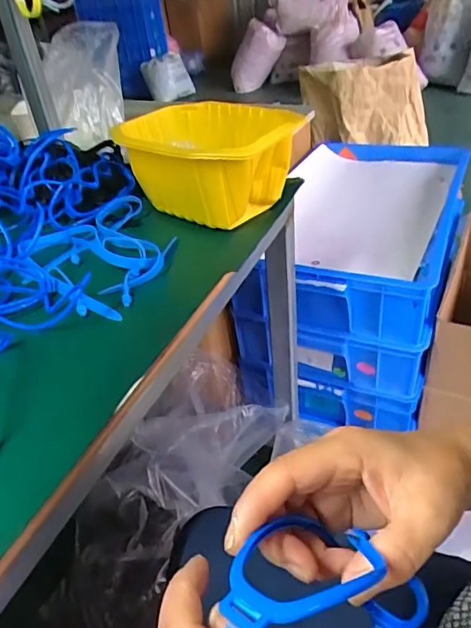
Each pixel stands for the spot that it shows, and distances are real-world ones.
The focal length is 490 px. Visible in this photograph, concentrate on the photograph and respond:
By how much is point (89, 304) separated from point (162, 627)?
15.25 inches

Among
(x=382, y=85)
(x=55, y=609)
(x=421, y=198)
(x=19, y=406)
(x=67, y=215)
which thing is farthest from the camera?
(x=382, y=85)

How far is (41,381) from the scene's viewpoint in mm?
498

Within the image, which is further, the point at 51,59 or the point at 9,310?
the point at 51,59

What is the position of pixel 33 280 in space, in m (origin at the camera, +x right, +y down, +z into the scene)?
(-0.241, -0.040, 0.589)

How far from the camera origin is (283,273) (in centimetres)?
87.2

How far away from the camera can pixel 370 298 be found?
2.842 feet

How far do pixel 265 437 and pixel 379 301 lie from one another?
1.288ft

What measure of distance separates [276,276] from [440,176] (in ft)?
1.98

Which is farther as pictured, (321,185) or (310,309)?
(321,185)

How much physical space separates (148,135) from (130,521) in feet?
2.36

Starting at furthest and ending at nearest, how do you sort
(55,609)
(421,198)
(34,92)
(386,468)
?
(421,198) → (55,609) → (34,92) → (386,468)

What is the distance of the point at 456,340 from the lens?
36.97 inches

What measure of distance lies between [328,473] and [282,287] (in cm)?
67.3

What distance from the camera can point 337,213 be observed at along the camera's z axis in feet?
3.94

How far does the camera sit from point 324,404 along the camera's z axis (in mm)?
1142

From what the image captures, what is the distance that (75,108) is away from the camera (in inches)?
34.60

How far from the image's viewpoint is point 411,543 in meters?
0.21

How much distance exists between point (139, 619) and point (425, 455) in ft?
2.64

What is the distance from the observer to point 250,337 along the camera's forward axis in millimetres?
1072

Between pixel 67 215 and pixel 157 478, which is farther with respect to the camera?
pixel 157 478

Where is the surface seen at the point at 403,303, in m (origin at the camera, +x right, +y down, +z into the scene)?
(0.292, -0.018, 0.858)

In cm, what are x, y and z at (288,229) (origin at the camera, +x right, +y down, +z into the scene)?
(8.6, -13.7, 79.9)
